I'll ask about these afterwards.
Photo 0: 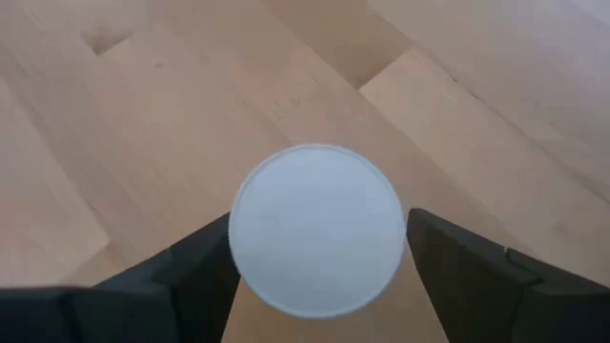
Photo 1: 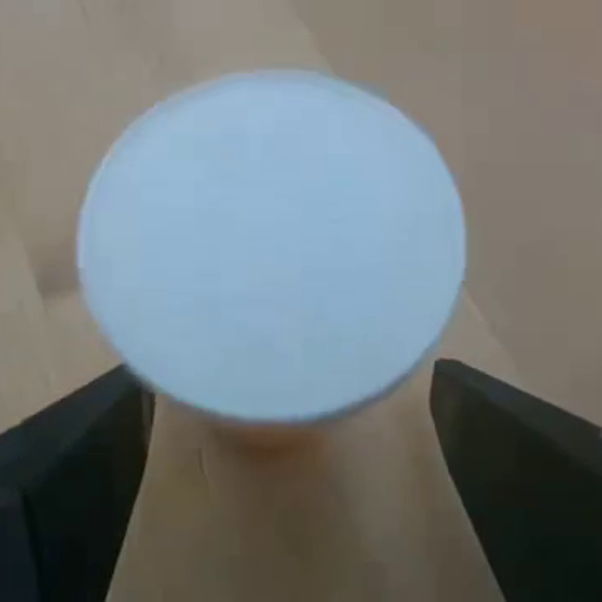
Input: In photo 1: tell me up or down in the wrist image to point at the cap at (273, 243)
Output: up
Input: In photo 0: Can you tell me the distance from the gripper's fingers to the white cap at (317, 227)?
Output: 30mm
